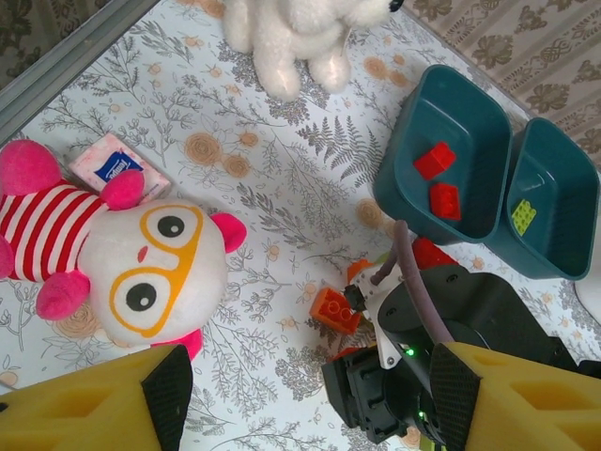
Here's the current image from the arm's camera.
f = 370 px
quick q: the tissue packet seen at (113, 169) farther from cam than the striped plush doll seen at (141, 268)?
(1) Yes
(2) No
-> (1) Yes
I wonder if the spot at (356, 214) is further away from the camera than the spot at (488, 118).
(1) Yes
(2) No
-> (2) No
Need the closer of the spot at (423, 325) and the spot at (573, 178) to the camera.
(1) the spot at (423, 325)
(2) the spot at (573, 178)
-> (1) the spot at (423, 325)
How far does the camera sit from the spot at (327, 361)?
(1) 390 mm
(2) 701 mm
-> (1) 390 mm
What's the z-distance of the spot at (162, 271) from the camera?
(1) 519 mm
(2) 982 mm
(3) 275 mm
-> (3) 275 mm
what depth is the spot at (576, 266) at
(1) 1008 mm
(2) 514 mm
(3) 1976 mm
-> (2) 514 mm
